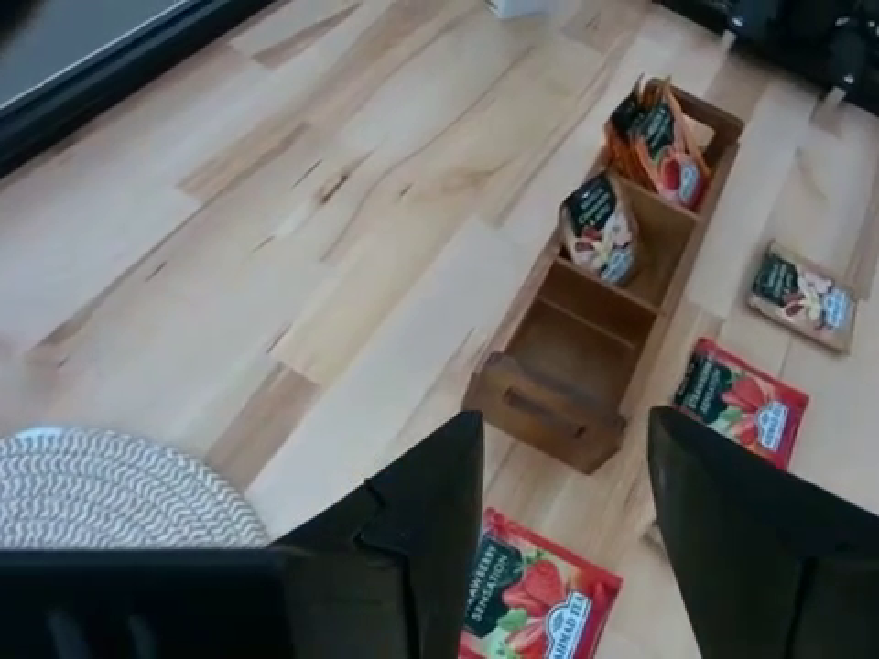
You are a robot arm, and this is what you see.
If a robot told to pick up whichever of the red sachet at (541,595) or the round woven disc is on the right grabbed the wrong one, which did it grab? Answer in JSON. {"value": "the round woven disc"}
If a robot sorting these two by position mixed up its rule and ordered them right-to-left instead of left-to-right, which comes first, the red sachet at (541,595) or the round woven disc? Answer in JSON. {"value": "the red sachet"}
